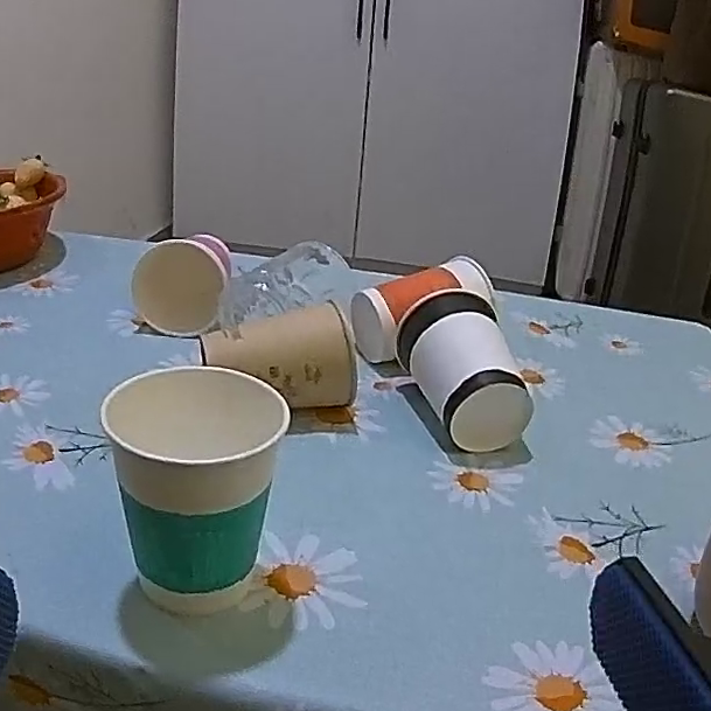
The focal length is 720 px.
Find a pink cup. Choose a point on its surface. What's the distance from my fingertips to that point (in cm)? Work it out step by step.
Where the fingertips would meet: pixel (303, 570), depth ≈ 12.9 cm
Pink cup: pixel (181, 284), depth ≈ 54.2 cm
Forward = object depth − fingertip depth = 54.2 − 12.9 = 41.3 cm
Right of the fingertips ≈ -9.0 cm
Down from the fingertips ≈ -10.4 cm
Straight-line distance = √(forward² + right² + down²) = √(41.3² + (-9.0)² + (-10.4)²) = 43.5 cm
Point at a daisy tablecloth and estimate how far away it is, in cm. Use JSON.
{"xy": [423, 624], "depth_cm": 30.7}
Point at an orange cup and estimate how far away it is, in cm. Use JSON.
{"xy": [410, 290], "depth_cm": 51.5}
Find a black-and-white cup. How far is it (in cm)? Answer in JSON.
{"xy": [465, 373], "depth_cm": 42.0}
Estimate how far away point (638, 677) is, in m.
0.089
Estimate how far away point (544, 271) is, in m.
1.785
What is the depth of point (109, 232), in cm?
166.1
